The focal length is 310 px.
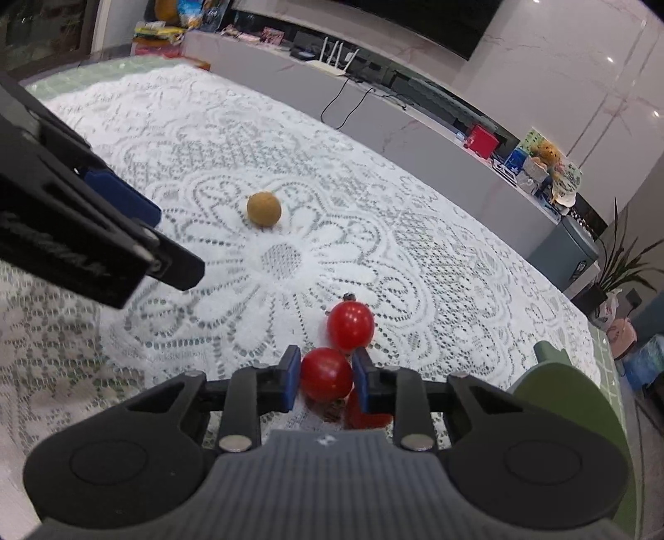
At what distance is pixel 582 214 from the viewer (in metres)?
1.300

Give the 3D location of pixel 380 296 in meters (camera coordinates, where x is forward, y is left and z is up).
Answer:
(0.241, -0.042, -0.013)

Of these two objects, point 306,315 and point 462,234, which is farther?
point 462,234

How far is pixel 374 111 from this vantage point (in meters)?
1.306

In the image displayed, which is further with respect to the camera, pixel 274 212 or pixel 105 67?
pixel 105 67

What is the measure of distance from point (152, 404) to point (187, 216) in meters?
0.179

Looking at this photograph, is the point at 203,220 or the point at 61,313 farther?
the point at 203,220

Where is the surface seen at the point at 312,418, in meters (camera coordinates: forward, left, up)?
(0.158, 0.008, -0.076)

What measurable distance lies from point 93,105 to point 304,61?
1.407 m

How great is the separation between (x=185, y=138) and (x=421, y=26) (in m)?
1.462

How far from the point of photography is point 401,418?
0.068 m

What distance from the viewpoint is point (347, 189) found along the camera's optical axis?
1.080 ft

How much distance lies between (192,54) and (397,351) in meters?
2.113

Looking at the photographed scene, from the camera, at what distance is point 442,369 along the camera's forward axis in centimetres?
21.3

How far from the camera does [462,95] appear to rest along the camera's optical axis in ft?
4.234

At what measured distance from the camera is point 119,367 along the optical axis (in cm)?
13.3

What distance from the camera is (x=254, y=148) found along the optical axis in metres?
0.322
